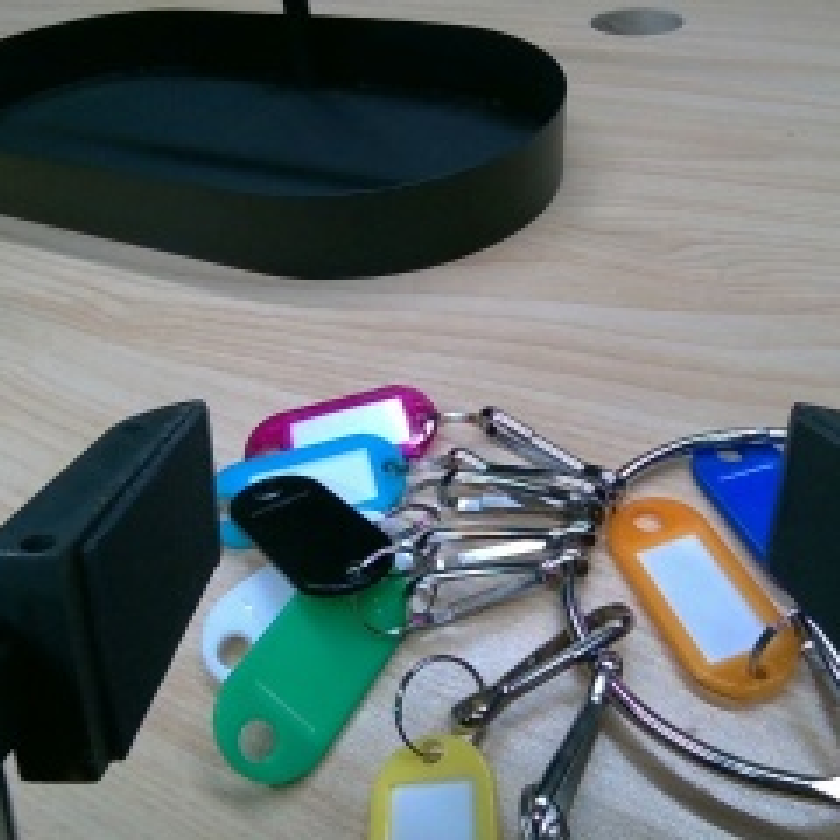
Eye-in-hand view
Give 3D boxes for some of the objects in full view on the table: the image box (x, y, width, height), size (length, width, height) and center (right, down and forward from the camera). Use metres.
green key tag: [214, 578, 192, 206], [0.041, 0.017, 0.015], [-0.018, 0.046, 0.139] m
yellow key tag: [609, 497, 193, 203], [0.046, 0.021, 0.015], [0.054, 0.031, 0.146] m

